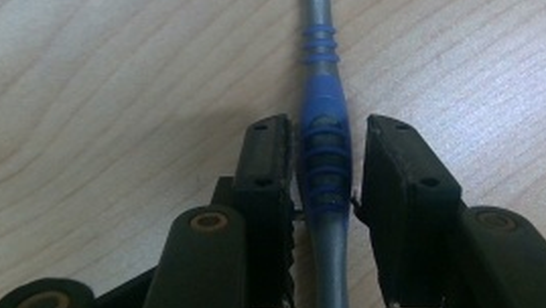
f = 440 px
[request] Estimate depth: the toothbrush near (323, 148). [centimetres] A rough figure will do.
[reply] 9 cm.
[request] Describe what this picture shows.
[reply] Two black gripper jaws are on either side of a slim blue and grey ribbed handle, which looks like a toothbrush's, above a light wood-grain surface.
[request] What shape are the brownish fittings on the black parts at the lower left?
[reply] Round, like rings
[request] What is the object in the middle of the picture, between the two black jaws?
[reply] A blue and grey ribbed handle, like a toothbrush's
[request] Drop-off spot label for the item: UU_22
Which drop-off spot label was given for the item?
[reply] The drop-off spot label is UU_22.
